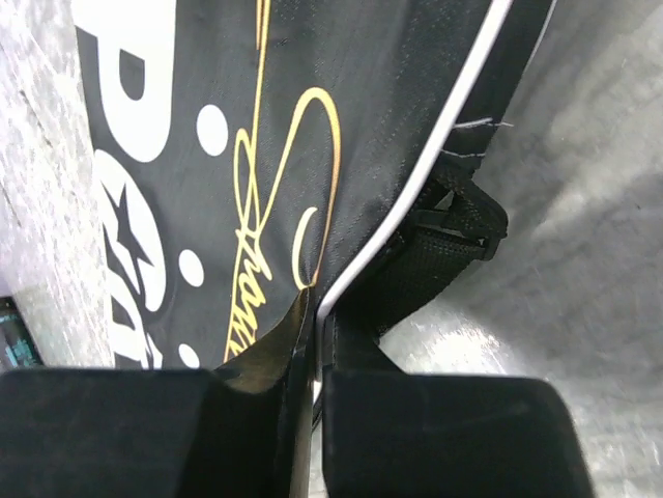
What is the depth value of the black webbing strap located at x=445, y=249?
11.3 centimeters.

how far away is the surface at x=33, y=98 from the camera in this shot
35.7 centimeters.

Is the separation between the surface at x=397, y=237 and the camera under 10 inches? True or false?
True.

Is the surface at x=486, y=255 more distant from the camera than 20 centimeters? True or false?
False.

